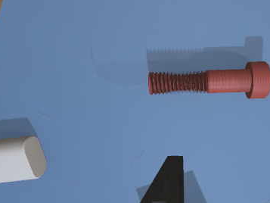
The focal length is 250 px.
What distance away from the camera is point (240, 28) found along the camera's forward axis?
0.660 feet

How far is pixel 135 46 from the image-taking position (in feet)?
0.731

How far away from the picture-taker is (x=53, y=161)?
0.279 meters

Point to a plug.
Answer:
[10, 159]

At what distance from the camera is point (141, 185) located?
0.894 feet

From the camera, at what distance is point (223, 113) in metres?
0.229

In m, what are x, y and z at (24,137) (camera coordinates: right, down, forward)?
(-0.100, 0.034, 0.261)

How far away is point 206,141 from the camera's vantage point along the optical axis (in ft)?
0.795

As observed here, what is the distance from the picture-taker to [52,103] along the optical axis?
0.255 meters

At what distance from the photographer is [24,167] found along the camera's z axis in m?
0.253

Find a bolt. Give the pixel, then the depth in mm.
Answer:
(216, 81), 195 mm
